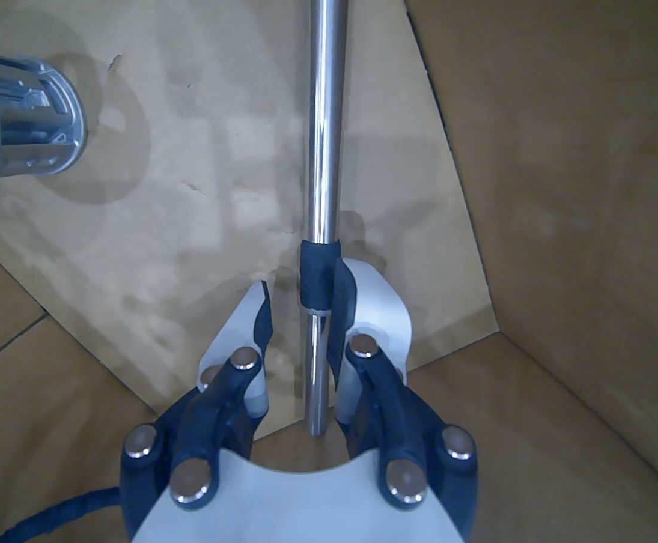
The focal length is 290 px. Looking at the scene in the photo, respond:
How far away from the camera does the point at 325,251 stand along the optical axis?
4.68 inches

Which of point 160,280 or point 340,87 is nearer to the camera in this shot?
point 340,87

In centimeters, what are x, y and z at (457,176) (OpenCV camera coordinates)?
(6.2, -4.4, 14.1)

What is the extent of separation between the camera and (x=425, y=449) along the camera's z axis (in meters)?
0.07

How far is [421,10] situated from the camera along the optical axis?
0.10m

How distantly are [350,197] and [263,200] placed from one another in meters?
0.04

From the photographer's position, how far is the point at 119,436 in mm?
149

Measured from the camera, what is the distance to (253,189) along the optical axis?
0.418 ft

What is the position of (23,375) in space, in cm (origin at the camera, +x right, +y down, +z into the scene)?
(-14.7, 5.1, 12.5)

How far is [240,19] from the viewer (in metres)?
0.10

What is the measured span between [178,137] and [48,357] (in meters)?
0.13

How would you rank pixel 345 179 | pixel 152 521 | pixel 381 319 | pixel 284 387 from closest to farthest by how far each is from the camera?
pixel 152 521 → pixel 381 319 → pixel 345 179 → pixel 284 387

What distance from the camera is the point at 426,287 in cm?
16.3

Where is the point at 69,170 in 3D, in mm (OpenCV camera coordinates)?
(-110, -42, 112)

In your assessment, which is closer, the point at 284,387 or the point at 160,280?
the point at 160,280

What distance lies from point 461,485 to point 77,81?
0.18 m

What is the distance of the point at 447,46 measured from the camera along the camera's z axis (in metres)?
0.10

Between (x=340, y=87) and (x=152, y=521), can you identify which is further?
(x=340, y=87)

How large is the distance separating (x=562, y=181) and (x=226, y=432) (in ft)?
0.38

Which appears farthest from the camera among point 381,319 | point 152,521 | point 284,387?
point 284,387

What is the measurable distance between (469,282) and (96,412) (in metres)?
0.22

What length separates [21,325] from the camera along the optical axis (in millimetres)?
129

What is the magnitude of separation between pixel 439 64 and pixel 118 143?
13.4cm
